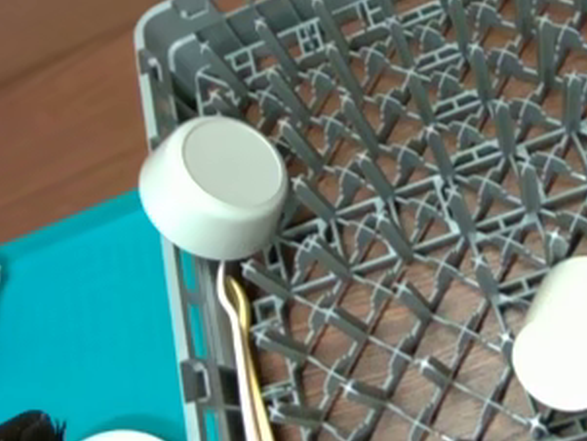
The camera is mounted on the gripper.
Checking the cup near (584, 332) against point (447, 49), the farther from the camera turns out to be point (447, 49).
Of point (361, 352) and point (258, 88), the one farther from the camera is point (258, 88).
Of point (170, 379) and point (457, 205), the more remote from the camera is point (170, 379).
